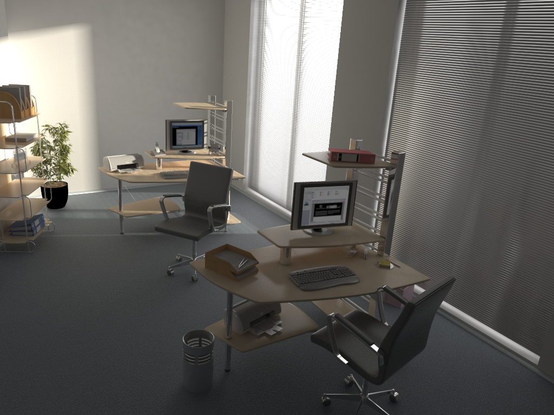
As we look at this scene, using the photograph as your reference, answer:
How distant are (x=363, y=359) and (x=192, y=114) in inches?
217

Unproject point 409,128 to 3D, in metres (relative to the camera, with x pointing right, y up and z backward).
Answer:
(1.26, 0.76, -4.57)

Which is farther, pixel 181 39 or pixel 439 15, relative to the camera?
pixel 181 39

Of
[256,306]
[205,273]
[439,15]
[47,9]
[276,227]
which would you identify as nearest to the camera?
[205,273]

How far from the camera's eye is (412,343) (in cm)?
283

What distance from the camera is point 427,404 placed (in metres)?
3.28

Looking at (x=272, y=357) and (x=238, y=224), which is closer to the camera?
(x=272, y=357)

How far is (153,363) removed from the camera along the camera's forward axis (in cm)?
350

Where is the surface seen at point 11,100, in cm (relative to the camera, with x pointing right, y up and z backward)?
(-261, 105, -471)

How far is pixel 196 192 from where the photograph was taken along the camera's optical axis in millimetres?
4893

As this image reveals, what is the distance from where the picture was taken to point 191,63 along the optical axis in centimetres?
724

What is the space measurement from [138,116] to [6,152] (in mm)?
2137

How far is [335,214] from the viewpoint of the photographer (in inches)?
146

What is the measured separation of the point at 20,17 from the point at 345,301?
5210 mm

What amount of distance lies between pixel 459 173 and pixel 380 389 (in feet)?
6.42

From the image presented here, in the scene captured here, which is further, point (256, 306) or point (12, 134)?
point (12, 134)

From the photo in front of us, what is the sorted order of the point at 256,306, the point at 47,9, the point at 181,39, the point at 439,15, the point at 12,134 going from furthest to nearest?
the point at 181,39 → the point at 47,9 → the point at 12,134 → the point at 439,15 → the point at 256,306

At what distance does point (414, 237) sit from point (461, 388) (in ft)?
5.23

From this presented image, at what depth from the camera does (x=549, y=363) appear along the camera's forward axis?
142 inches

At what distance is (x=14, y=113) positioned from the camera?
475 cm

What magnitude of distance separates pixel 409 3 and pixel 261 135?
302 cm

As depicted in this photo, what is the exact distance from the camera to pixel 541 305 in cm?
368

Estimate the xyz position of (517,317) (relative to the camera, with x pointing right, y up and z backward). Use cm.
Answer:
(194, -89, -386)
